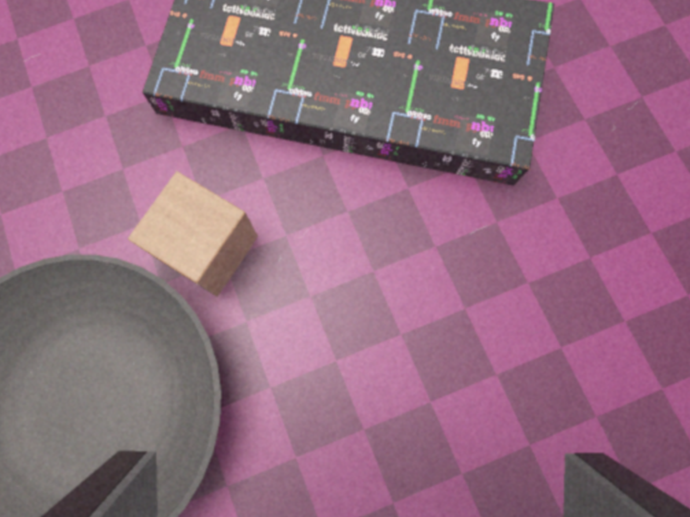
Of the cube at (195, 233) and the spot at (473, 183), is the latter farther from the camera? Yes
So how far away from us is the box at (354, 62) in this picture? 266 millimetres
distance from the bowl at (61, 395) to the spot at (340, 490)? 157 millimetres
How far is the cube at (195, 233) located from the box at (354, 62)? 134 millimetres
The spot at (652, 30) to the spot at (473, 183), how far? 154 millimetres
Distance from camera to the bowl at (61, 395): does it exceed 120 millimetres? Yes
Work out which of the spot at (652, 30) and the spot at (69, 332) is closer to the camera. The spot at (69, 332)
Say which is more distant from the camera: the spot at (340, 490) or the spot at (239, 44). The spot at (239, 44)
